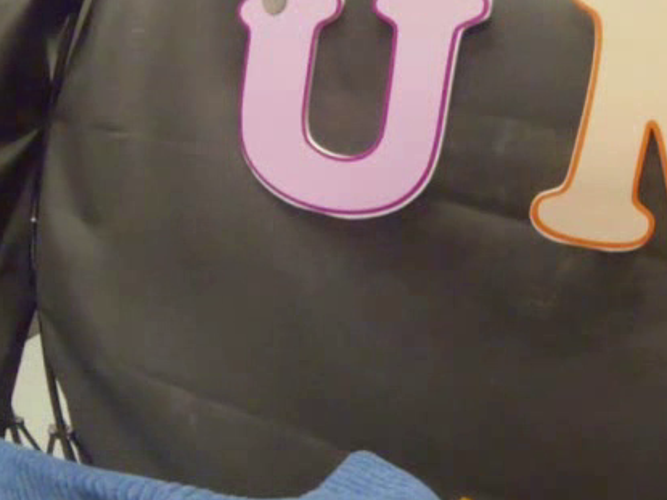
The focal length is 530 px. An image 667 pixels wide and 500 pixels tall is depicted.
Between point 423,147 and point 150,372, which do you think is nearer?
point 423,147

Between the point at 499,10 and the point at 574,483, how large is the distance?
58.0 centimetres

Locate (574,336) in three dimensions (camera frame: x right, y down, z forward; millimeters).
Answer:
(236, 95, 455)

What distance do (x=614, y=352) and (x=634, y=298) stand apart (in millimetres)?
67

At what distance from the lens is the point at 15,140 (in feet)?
2.15

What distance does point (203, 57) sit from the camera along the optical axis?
59.6 centimetres

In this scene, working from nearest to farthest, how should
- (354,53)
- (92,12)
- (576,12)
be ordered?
1. (576,12)
2. (354,53)
3. (92,12)

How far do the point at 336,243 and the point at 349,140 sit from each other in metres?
0.12

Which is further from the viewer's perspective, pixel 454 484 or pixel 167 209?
pixel 167 209

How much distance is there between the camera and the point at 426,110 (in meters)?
0.47

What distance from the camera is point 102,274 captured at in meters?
0.70

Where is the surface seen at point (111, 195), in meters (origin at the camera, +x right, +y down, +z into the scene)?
(-0.322, -0.093, 0.685)

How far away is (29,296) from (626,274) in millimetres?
850

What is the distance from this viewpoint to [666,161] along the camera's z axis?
379mm

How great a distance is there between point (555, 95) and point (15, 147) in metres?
0.73

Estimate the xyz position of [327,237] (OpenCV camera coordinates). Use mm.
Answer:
(-7, -16, 550)

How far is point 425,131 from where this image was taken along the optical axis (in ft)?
1.57

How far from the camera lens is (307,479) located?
0.61 metres

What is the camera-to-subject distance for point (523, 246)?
0.46 metres

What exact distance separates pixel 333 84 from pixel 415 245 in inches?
8.39

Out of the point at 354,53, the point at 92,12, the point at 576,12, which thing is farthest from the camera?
the point at 92,12

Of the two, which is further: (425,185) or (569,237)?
(425,185)

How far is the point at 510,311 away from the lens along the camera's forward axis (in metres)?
0.48
